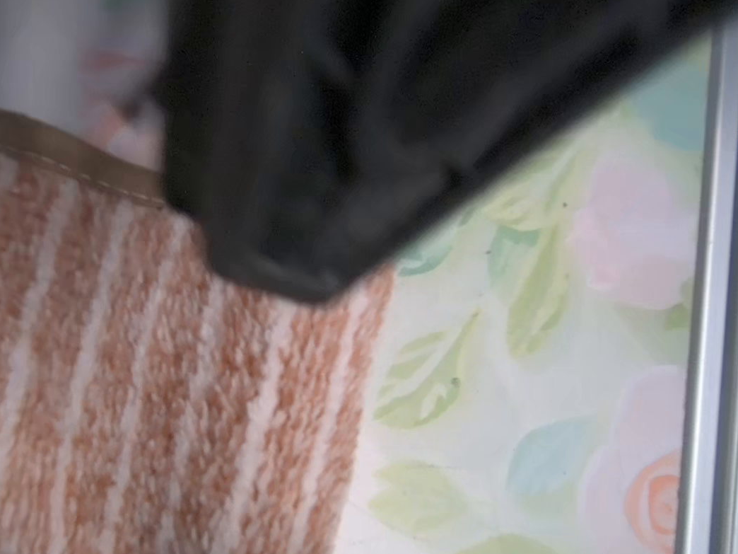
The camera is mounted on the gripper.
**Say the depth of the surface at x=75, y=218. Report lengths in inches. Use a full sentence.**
The z-distance from the camera to the surface at x=75, y=218 is 3.1 in.

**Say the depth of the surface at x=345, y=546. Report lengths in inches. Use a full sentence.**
The z-distance from the camera to the surface at x=345, y=546 is 4.8 in.

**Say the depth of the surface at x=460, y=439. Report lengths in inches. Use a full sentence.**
The z-distance from the camera to the surface at x=460, y=439 is 5.5 in.

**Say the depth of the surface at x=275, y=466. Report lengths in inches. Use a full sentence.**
The z-distance from the camera to the surface at x=275, y=466 is 3.3 in.

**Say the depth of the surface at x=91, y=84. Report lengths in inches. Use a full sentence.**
The z-distance from the camera to the surface at x=91, y=84 is 4.2 in.

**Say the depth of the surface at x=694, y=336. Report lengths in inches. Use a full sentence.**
The z-distance from the camera to the surface at x=694, y=336 is 7.1 in.

